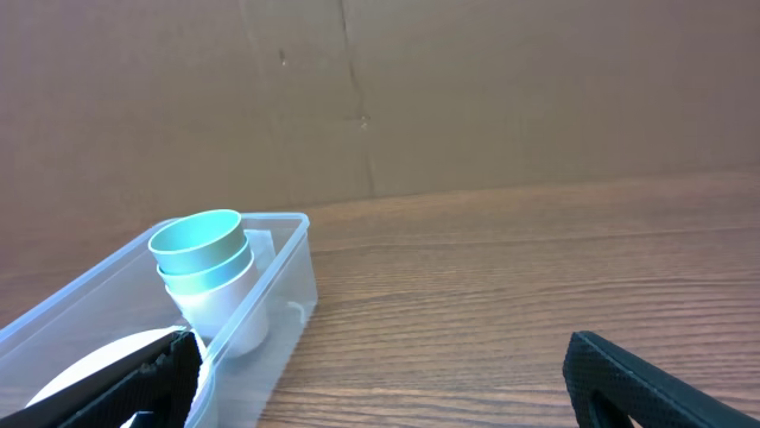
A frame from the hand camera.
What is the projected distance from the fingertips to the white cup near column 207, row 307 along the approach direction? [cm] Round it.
About 18 centimetres.

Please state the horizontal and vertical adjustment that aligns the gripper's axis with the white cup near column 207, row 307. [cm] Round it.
Move the gripper 14 centimetres to the left and 13 centimetres down.

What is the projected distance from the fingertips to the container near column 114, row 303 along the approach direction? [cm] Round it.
About 22 centimetres.

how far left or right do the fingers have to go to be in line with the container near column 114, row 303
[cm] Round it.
It's 25 centimetres to the left.

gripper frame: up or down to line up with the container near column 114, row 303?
Go down.

